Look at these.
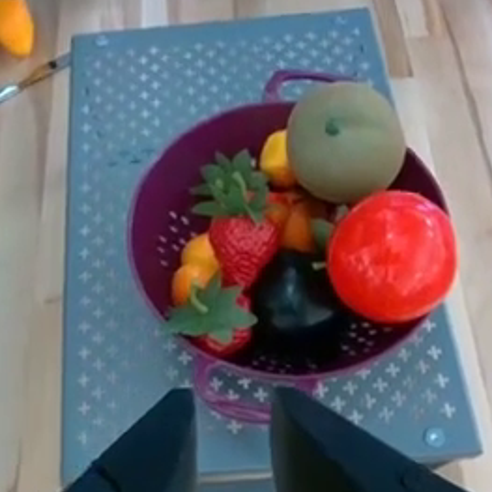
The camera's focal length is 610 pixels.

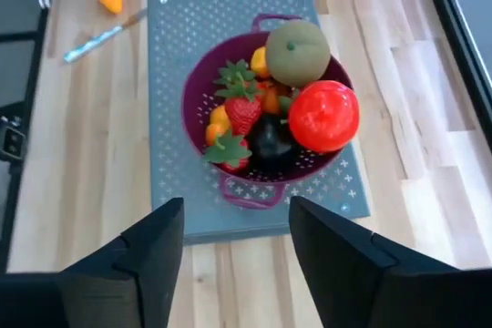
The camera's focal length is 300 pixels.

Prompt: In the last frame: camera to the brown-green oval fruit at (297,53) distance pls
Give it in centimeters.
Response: The brown-green oval fruit at (297,53) has a depth from the camera of 22.4 cm.

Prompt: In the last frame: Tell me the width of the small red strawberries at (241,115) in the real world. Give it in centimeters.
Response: The width of the small red strawberries at (241,115) is 2.5 cm.

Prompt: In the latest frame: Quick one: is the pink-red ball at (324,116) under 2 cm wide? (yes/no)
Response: no

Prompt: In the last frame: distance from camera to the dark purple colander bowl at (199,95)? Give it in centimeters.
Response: The distance between the camera and the dark purple colander bowl at (199,95) comes out to 29.0 cm.

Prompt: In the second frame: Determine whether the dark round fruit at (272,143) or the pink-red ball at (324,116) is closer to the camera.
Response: Of the two, the dark round fruit at (272,143) and the pink-red ball at (324,116), the one nearest the camera is the pink-red ball.

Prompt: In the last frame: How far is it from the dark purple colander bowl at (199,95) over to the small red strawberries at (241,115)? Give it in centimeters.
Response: In the real scene, the dark purple colander bowl at (199,95) and the small red strawberries at (241,115) are separated by 6.9 cm, point to point.

